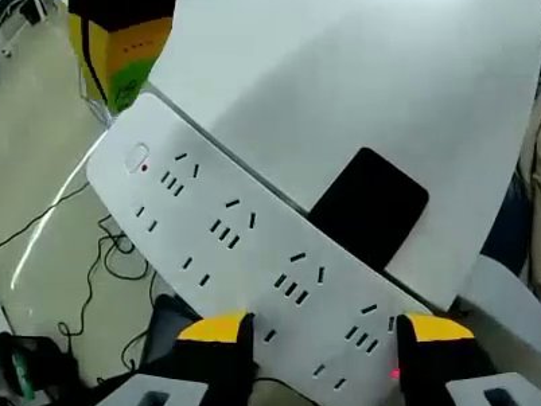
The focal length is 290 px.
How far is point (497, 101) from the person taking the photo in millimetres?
155

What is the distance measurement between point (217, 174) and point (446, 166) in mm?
134

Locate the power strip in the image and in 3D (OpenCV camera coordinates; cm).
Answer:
(241, 260), at (-1.4, 2.7, 13.4)

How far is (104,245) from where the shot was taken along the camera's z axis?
37.81 inches

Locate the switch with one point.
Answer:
[137, 153]

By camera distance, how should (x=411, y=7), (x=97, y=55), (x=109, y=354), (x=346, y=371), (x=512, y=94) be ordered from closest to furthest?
(x=97, y=55) → (x=346, y=371) → (x=512, y=94) → (x=411, y=7) → (x=109, y=354)

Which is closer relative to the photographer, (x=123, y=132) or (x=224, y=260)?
(x=224, y=260)

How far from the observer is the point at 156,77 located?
187 mm

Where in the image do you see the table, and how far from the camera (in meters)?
(369, 38), 0.178 meters

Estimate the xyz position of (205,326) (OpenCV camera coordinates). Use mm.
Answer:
(-25, 44, 94)

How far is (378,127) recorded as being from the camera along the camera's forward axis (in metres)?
0.157

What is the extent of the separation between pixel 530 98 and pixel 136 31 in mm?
281

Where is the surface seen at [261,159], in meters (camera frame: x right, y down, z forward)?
(-0.005, -0.025, 0.159)

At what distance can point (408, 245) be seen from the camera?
5.43 inches

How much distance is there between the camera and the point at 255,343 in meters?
0.125

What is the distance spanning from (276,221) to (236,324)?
5.6 cm

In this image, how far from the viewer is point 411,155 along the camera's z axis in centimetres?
15.1

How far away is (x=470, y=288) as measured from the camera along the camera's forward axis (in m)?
0.209

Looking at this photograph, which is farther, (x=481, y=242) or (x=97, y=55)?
(x=481, y=242)

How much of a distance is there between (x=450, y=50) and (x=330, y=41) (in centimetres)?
10.2
